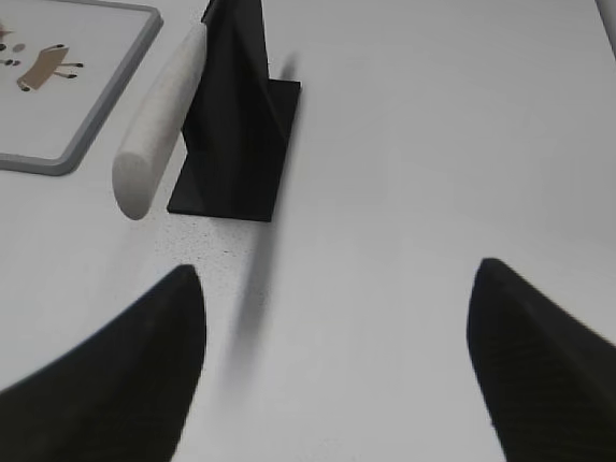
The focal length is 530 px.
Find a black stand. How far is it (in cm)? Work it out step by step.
Pixel: (240, 119)
Edge pixels: (221, 216), (261, 5)
Span in the image = sqrt((261 - 221)^2 + (216 - 5)^2) = 215 px
Real span: about 16.8 cm
Distance from the camera = focal length * real span / span in the image = 530 * 16.8 / 215 = 41.4 cm
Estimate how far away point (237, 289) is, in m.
0.35
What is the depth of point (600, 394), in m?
0.07
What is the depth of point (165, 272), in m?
0.36
